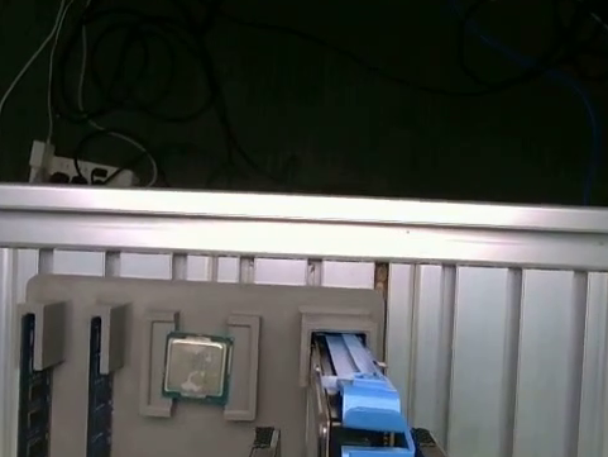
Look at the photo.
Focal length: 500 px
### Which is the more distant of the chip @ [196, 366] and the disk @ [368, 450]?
chip

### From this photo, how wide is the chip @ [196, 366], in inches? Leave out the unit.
1.3

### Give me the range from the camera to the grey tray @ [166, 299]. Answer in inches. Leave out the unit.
11.2

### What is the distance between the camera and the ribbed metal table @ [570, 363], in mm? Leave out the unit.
299

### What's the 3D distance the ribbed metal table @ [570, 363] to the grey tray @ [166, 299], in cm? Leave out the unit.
24.2

